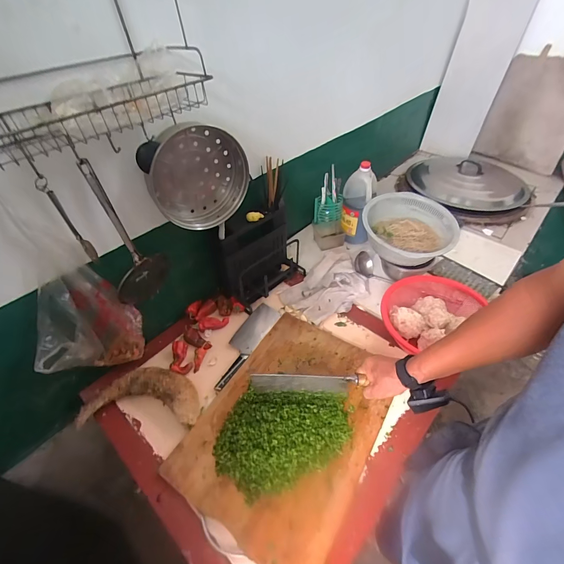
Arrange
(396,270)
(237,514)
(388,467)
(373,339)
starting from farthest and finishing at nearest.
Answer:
1. (396,270)
2. (373,339)
3. (388,467)
4. (237,514)

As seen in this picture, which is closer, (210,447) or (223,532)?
(223,532)

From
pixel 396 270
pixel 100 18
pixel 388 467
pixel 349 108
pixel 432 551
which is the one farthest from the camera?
pixel 349 108

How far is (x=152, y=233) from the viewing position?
75.4 centimetres

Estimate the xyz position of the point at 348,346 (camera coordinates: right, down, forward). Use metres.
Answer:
(0.182, 0.177, 0.849)

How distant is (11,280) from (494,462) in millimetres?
814

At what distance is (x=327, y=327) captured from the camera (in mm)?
913

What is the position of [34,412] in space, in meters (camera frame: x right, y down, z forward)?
(-0.609, 0.321, 0.763)

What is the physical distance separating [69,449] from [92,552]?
0.32 metres

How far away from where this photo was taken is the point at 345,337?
0.89 meters

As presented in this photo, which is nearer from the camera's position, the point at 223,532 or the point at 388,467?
the point at 223,532

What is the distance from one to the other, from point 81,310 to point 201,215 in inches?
13.99

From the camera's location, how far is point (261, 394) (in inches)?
29.14

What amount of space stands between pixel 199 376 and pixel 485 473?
67.6 cm

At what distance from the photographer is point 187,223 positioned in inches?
30.29

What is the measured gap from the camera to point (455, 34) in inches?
62.20

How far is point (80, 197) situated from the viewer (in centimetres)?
61.6

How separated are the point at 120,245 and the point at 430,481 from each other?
2.375 feet

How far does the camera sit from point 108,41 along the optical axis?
535mm

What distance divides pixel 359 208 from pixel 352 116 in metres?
0.43

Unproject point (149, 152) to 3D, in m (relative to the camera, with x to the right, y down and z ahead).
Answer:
(-0.283, -0.276, 0.660)

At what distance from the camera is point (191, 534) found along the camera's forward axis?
0.59 m

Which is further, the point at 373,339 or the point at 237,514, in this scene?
the point at 373,339
